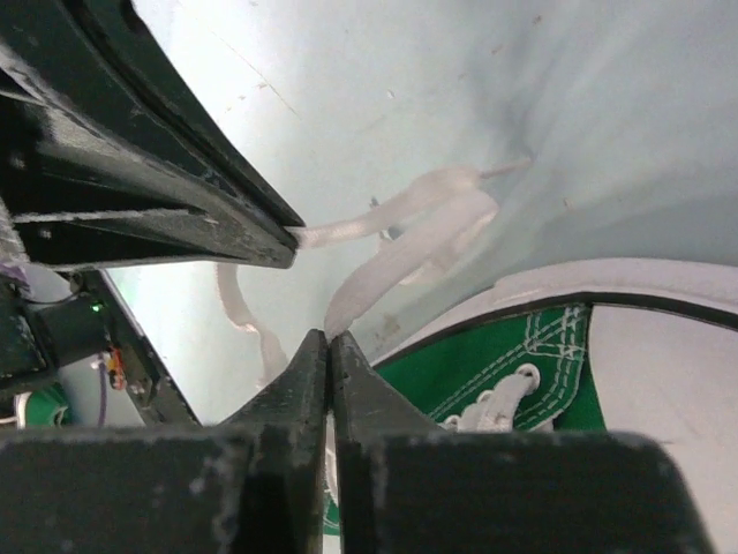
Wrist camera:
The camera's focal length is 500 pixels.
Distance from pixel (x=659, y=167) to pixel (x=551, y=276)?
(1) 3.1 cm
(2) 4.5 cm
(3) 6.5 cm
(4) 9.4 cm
2
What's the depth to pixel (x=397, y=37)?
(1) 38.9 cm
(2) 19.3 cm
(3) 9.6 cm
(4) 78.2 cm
2
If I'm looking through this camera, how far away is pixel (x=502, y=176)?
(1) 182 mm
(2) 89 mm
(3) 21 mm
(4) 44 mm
1
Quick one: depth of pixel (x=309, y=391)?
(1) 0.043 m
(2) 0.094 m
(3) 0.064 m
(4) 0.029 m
2
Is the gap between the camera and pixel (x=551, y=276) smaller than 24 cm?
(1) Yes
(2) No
1
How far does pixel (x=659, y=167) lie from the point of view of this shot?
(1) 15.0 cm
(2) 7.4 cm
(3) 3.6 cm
1
